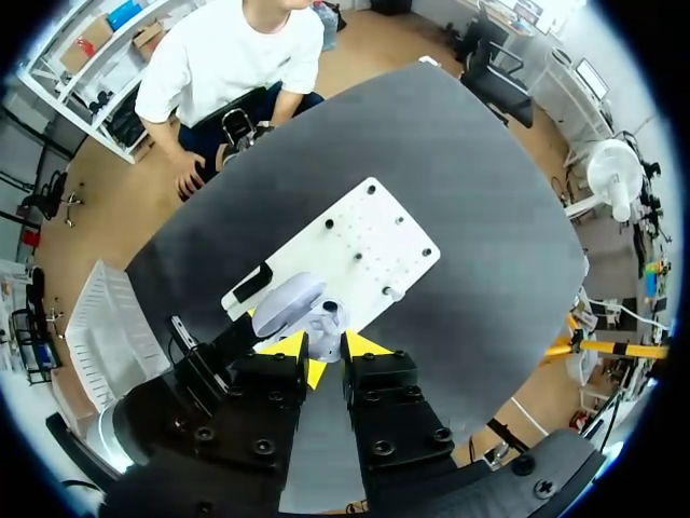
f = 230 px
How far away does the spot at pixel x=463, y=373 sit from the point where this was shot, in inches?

11.3 inches

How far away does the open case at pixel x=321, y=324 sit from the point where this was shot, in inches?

4.6 inches

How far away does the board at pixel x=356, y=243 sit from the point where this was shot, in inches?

12.4 inches

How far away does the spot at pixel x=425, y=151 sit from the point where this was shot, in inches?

13.5 inches

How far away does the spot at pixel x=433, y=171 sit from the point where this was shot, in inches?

13.3 inches

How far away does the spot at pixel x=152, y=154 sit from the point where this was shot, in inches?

48.6 inches

